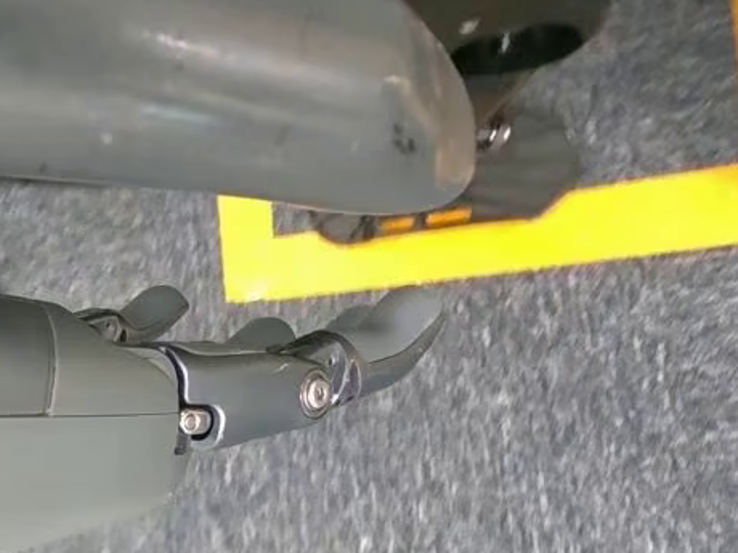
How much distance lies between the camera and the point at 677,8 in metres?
0.618

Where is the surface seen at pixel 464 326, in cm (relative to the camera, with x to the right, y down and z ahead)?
(8.4, 4.5, 66.1)

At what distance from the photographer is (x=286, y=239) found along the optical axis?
2.354 feet

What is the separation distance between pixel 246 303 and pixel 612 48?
16.47 inches

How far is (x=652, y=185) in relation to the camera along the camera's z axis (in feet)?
2.034

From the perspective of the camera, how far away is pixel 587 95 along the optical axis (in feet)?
2.089

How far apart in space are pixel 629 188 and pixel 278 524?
45.9cm

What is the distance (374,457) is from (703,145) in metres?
0.394

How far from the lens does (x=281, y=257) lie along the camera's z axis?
718 mm

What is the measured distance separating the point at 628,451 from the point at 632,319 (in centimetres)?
10.9

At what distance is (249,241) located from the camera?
2.393 feet

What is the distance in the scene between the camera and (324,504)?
2.275 ft

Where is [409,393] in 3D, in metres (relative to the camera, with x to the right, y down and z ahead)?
(0.035, 0.110, 0.673)

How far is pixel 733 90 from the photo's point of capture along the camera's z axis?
1.984ft

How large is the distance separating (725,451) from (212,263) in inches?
19.34

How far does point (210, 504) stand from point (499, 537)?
0.965 ft

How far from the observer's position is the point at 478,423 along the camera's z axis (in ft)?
2.148

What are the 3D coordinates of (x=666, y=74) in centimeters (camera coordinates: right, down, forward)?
(24.5, -17.0, 61.9)
